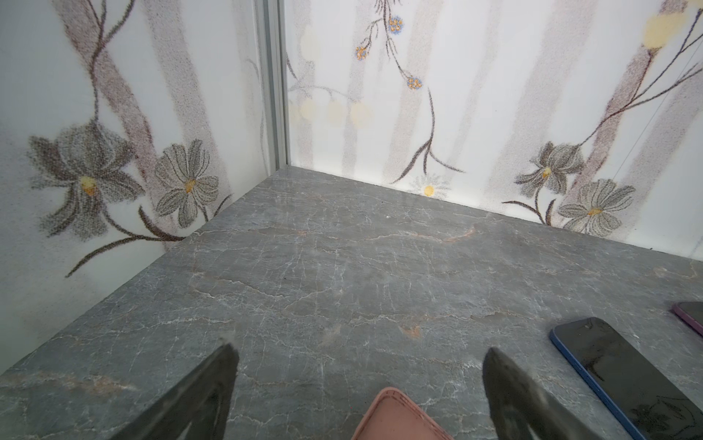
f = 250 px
Estimate depth: the pink case at pixel (x=395, y=417). Report lengths in millimetres.
177
Estimate depth: the spot at (x=429, y=396). Report lengths in millimetres.
192
Estimate depth: the spot at (x=555, y=46). Report lengths in millimetres.
353
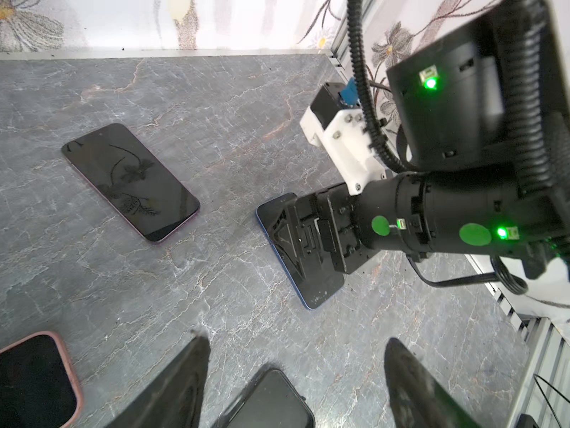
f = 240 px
Estimate depth: the pink case at pixel (x=12, y=378). Report lengths in millimetres.
194
Estimate depth: the purple-edged phone at pixel (x=131, y=181). Report lengths in millimetres.
283
Estimate depth: the spot at (x=465, y=396). Report lengths in millimetres.
330
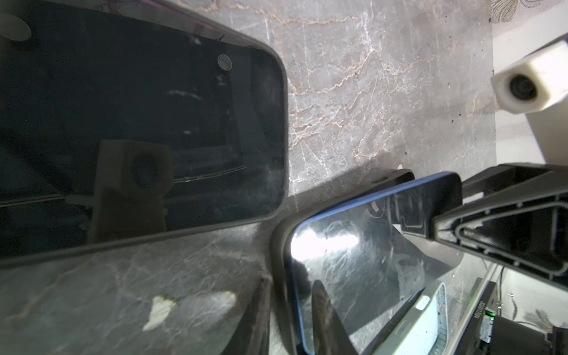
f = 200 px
Estimate depth: the black soft-walled phone case at pixel (x=278, y=261). Report lengths in millimetres.
95
Estimate depth: the spot at (x=413, y=336). Report lengths in millimetres.
188
Estimate depth: the spot at (x=404, y=295). Report lengths in millimetres.
132
